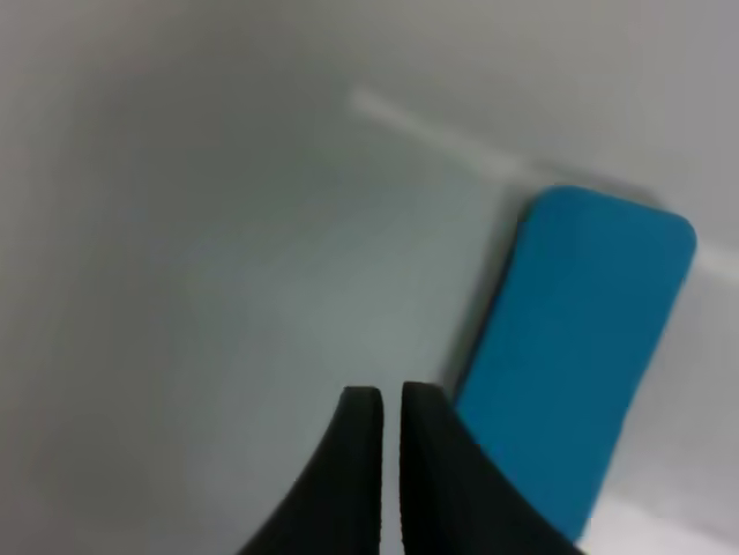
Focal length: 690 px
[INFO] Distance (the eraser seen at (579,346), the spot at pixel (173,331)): 13 centimetres
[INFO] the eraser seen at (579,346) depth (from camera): 22 centimetres
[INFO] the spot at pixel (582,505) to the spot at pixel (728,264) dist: 9 centimetres
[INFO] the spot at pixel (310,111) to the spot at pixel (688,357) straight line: 14 centimetres
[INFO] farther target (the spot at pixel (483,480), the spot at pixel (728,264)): the spot at pixel (728,264)
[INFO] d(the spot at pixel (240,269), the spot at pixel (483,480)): 16 centimetres
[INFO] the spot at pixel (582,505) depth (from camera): 21 centimetres
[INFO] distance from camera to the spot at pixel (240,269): 24 centimetres
